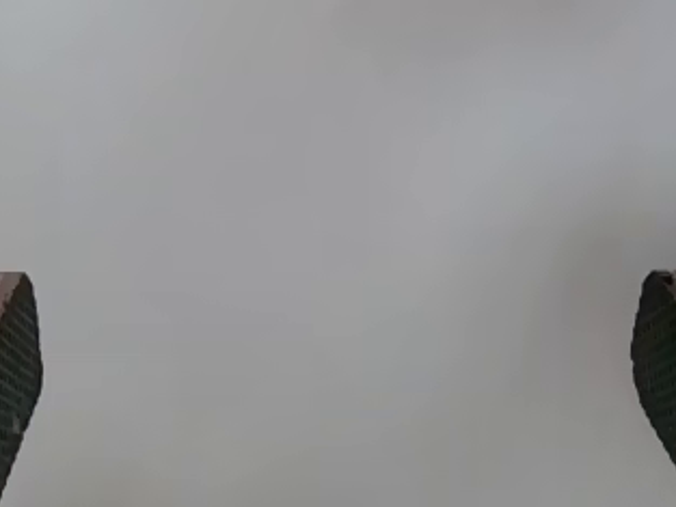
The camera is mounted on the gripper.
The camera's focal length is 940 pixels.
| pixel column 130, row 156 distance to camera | 50.6 centimeters |
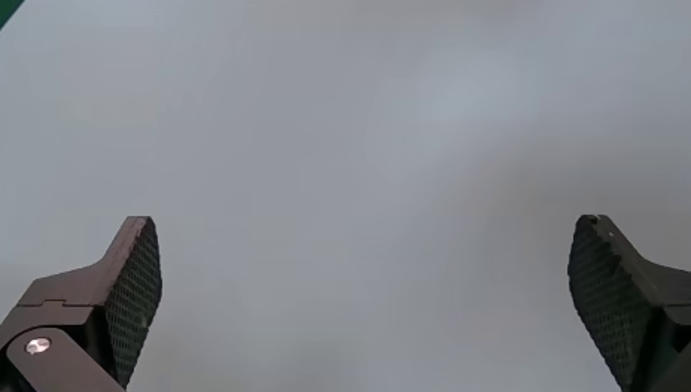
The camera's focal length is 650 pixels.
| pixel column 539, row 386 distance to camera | 49.0 centimeters |
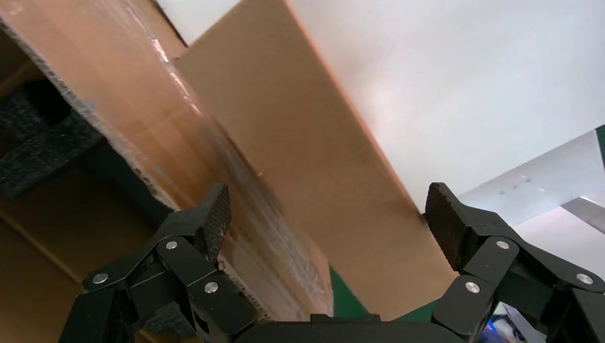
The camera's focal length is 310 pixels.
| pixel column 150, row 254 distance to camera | 10.6 centimeters |
